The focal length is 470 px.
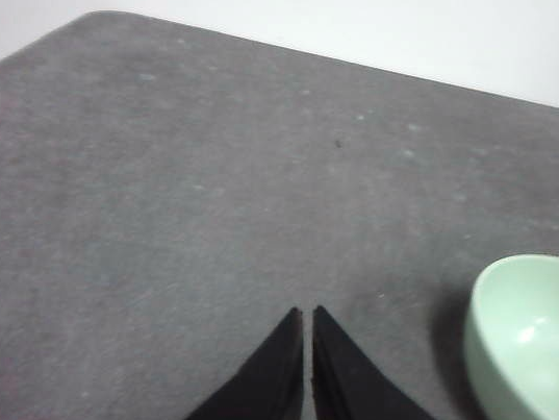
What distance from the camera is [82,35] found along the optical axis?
1.921 feet

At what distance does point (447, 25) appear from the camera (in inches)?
26.06

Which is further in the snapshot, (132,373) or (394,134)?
(394,134)

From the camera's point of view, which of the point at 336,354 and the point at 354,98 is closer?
the point at 336,354

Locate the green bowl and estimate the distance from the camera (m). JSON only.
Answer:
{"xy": [551, 354], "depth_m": 0.282}

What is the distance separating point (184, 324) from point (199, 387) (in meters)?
0.039

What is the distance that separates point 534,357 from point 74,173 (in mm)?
335

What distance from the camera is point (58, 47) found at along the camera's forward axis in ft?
1.776

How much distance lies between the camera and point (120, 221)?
1.062ft

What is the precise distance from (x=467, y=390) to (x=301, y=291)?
111mm

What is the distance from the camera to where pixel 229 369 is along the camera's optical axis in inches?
9.69

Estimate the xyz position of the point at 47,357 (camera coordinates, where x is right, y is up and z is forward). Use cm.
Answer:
(-11.1, -7.1, 23.5)

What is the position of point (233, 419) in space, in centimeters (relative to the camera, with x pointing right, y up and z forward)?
(-0.7, -3.3, 7.5)

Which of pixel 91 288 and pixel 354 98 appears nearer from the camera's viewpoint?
pixel 91 288

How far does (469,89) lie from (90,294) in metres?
0.637

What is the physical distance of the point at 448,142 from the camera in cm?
53.3

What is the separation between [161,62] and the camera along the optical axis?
0.567m

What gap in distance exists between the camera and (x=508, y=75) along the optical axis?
69.9 cm
